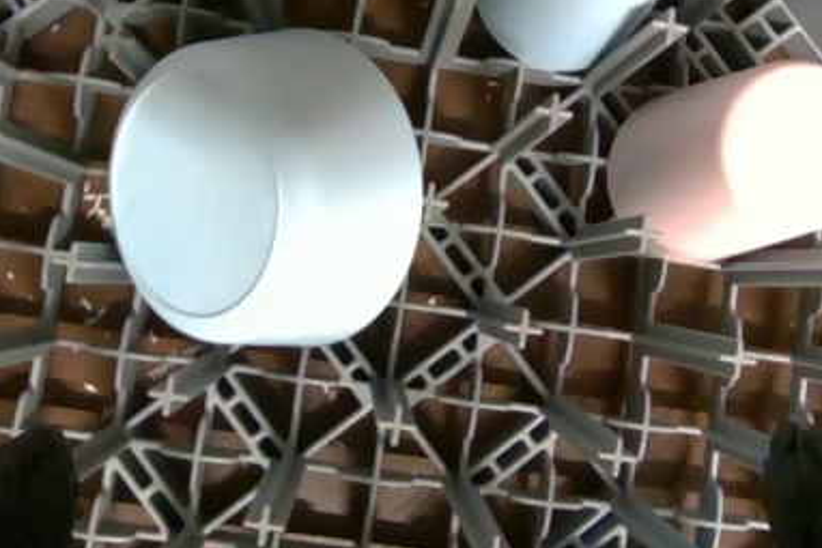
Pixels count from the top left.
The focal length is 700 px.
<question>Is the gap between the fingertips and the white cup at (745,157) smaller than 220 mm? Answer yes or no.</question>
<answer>yes</answer>
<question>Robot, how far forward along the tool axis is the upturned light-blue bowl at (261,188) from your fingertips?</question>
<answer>122 mm</answer>
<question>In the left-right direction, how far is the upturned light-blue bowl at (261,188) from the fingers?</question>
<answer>left: 43 mm</answer>
